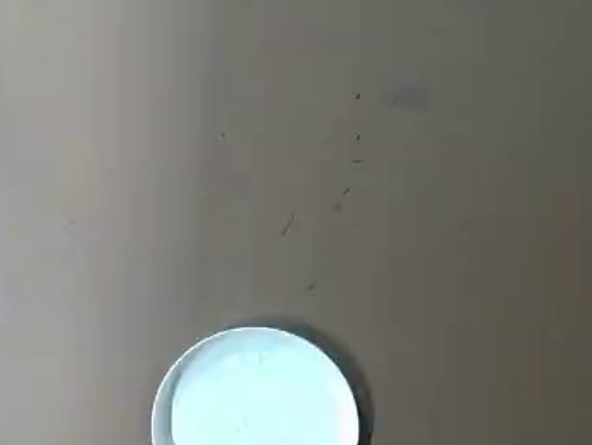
[request] Estimate depth: the plate seen at column 258, row 399. Answer in mm. Roughly is fine.
[reply] 586
[request] Tell me the distance from the viewpoint to the spot at column 558, row 415. Answer in mm. Roughly is fine.
[reply] 609
[request] If I'm looking through this camera, how far away is the spot at column 302, row 396? Answer in mm. Roughly is fine.
[reply] 588
[request] The spot at column 121, row 202 — depth? Answer in mm. Roughly is fine.
[reply] 587
